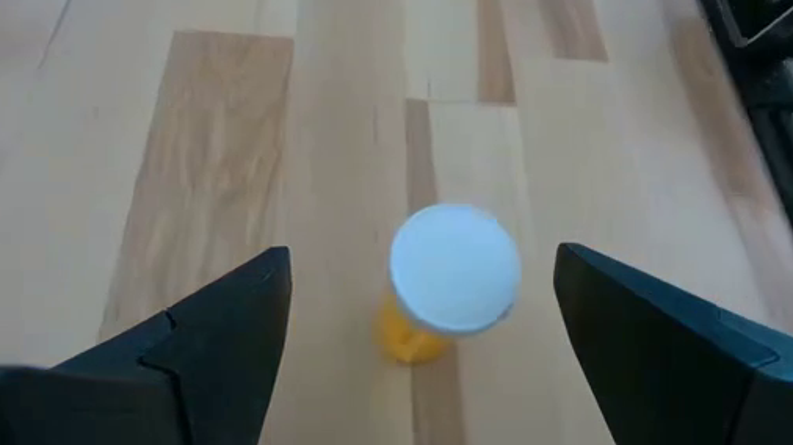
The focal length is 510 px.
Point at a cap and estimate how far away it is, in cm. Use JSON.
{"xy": [455, 267], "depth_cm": 9.9}
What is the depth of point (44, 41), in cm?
18.8
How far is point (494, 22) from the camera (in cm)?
21.6
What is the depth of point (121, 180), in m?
0.17
